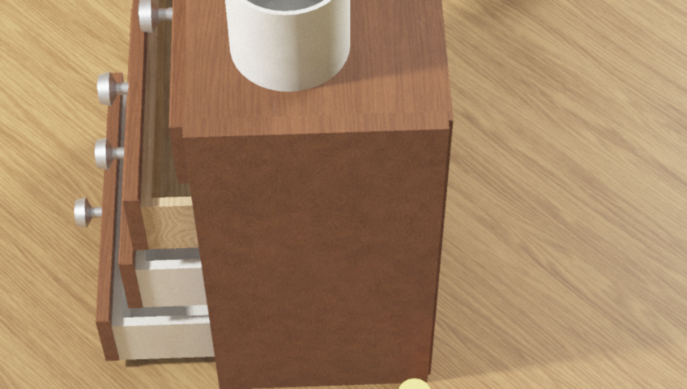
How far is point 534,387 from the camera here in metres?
1.393

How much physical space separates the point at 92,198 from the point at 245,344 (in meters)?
0.268

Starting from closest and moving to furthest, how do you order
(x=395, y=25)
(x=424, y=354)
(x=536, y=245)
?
(x=395, y=25) → (x=424, y=354) → (x=536, y=245)

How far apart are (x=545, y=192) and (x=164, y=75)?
1.299 feet

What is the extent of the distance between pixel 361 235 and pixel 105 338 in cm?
28.6

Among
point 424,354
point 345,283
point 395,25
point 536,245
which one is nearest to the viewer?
point 395,25

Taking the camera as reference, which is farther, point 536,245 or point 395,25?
point 536,245

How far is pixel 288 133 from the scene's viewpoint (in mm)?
1086

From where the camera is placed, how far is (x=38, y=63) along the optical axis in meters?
1.601

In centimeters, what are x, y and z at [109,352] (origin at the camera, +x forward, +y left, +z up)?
(137.7, 20.3, -13.8)

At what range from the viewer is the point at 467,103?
1.571 meters

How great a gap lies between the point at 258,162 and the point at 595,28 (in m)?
0.621

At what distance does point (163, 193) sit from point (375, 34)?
24.4cm

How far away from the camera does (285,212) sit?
116.5 centimetres

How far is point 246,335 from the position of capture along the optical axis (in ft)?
4.313

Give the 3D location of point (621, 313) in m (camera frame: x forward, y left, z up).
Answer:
(1.435, -0.252, -0.107)

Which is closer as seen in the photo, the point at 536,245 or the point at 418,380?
the point at 418,380

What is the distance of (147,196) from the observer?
1.202m

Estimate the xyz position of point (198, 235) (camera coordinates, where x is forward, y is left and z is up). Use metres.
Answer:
(1.186, 0.109, -0.031)

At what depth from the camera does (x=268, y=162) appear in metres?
1.112

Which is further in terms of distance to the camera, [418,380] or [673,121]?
[673,121]

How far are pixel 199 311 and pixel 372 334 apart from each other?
18.0cm

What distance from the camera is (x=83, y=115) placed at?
1.563 m
